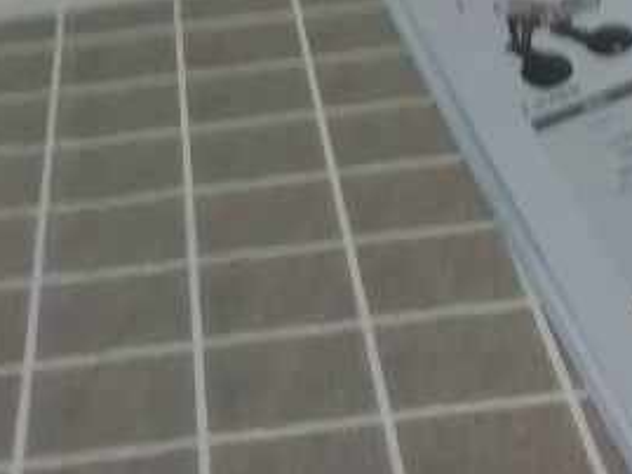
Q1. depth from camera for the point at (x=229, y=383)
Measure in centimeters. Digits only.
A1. 40.2

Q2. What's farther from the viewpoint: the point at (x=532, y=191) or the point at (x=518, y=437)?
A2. point at (x=532, y=191)

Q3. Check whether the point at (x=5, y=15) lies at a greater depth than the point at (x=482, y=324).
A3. yes

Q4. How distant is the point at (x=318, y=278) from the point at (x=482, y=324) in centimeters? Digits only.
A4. 5.5

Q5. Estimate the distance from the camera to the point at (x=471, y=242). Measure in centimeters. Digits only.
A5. 44.4

